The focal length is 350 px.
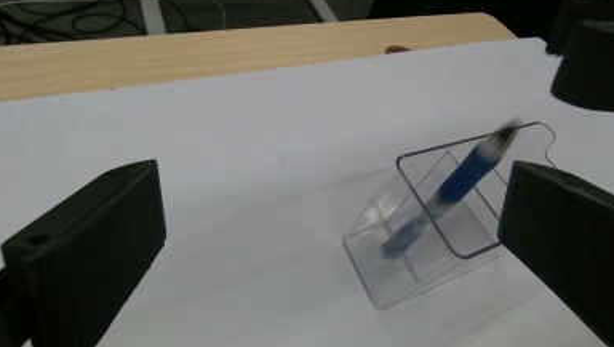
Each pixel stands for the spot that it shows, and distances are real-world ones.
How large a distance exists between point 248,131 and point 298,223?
96 millimetres

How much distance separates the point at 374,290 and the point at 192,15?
1.486m

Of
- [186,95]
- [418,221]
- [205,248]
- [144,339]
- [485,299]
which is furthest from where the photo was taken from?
[186,95]

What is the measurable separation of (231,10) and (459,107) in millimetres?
1370

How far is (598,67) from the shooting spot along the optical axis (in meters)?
0.097

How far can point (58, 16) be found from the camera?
124.0 cm

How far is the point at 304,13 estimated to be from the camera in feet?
5.242

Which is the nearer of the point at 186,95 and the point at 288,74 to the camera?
the point at 186,95

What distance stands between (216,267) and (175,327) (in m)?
0.043

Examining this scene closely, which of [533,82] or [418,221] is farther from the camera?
[533,82]

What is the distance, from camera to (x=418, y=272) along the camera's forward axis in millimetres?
185

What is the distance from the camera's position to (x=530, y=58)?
0.487m

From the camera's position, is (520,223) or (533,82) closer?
(520,223)

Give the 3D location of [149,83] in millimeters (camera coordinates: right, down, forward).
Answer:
(-154, -88, 339)

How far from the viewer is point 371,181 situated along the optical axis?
0.303 meters

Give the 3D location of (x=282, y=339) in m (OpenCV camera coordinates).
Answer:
(-0.016, 0.104, 0.218)

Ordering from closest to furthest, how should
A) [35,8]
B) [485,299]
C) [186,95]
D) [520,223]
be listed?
[520,223] → [485,299] → [186,95] → [35,8]

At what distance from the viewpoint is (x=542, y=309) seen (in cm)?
26.8

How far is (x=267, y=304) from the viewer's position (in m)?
0.228

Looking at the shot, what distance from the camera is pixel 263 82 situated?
345 millimetres

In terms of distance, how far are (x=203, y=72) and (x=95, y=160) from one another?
5.88 inches

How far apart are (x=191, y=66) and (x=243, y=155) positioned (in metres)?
0.141

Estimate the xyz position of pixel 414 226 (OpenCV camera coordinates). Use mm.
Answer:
(56, 27, 180)
